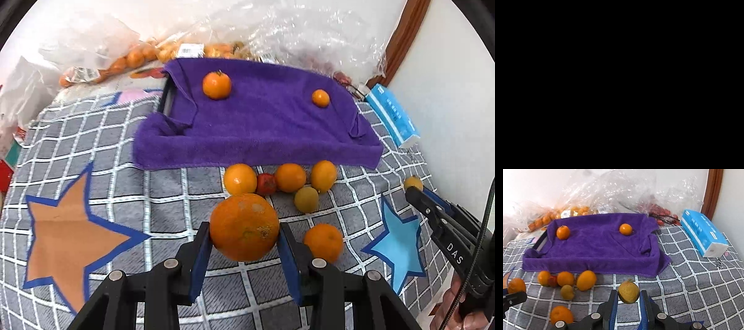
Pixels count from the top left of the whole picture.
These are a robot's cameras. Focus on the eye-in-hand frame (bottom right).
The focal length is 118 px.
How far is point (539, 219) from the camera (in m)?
0.373
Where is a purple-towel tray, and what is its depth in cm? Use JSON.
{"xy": [592, 250], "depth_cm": 27.6}
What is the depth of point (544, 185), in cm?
35.5
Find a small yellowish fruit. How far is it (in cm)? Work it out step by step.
Location: (628, 291)
Edges: (620, 283), (636, 300)
Size in the image = √((636 − 620)² + (300 − 283)²) = 23 px
Real size ≈ 2.3 cm
Depth = focal length × real size / size in the image = 118 × 2.3 / 23 = 11.8 cm
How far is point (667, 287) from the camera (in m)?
0.200
